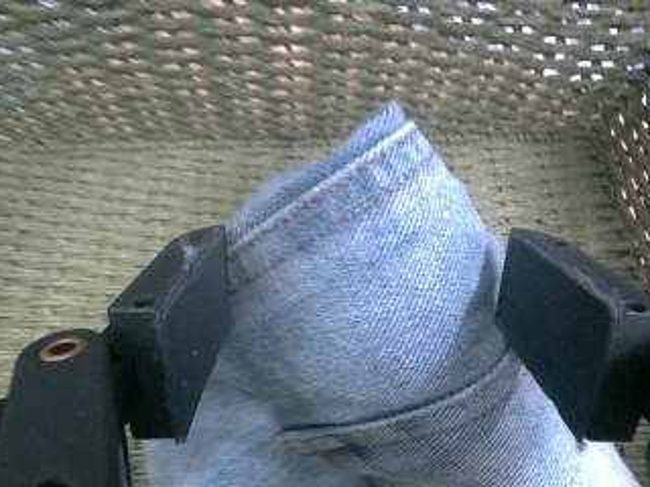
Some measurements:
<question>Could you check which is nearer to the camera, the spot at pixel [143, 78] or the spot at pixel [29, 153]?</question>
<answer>the spot at pixel [143, 78]</answer>
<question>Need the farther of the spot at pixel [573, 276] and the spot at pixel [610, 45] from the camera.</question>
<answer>the spot at pixel [610, 45]</answer>
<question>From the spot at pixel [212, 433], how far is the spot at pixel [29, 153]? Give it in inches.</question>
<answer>~9.5 inches</answer>
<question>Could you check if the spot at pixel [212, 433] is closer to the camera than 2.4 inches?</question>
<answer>no</answer>
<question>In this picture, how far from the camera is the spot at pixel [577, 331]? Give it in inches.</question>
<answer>~3.0 inches</answer>
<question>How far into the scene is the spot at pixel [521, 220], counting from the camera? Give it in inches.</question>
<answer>~9.9 inches</answer>
